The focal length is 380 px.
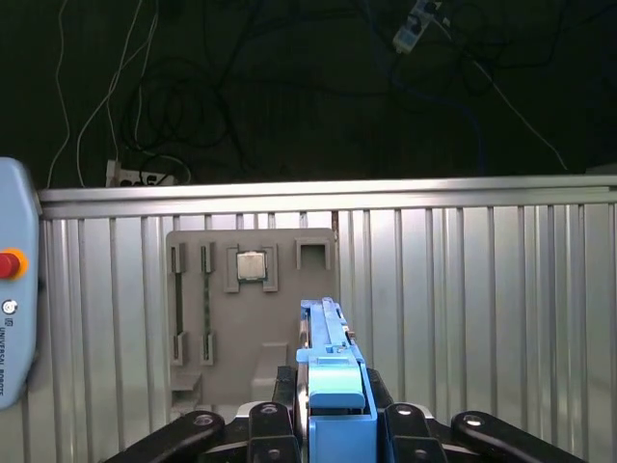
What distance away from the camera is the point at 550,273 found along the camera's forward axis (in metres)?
0.488

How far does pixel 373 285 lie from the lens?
483 millimetres

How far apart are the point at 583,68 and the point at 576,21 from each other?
16.4 centimetres

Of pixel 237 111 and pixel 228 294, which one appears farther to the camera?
pixel 237 111

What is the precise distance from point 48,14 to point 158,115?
0.519 metres

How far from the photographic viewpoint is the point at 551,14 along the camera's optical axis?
1.312m

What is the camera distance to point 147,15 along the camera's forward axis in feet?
4.263

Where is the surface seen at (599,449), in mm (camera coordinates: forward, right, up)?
(491, 377, -277)

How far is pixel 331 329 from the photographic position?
179 millimetres

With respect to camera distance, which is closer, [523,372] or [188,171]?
[523,372]

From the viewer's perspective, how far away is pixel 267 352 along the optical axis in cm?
44.2

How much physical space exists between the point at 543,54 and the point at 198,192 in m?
1.400

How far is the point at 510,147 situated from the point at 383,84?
0.498 meters

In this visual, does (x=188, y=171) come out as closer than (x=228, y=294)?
No

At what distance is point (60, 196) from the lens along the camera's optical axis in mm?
472

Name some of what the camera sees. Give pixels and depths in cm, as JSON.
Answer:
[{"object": "grey fixture plate", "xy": [240, 318], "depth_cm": 47.2}, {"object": "disk", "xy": [334, 378], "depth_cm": 12.1}, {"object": "chip", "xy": [253, 264], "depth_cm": 45.9}, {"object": "teach pendant", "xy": [14, 290], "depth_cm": 43.9}]

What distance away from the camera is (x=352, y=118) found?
1.308 meters

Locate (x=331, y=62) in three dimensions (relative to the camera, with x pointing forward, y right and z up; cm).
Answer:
(130.1, 7.8, 59.7)
